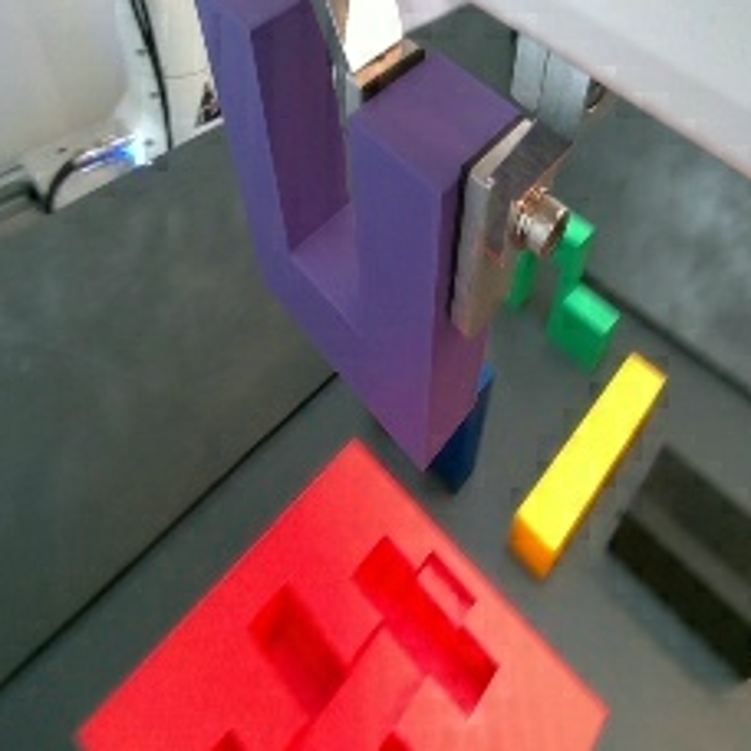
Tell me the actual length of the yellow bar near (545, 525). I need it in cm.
20.7
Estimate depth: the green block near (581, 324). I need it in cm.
53.8
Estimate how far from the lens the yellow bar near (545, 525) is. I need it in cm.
41.0
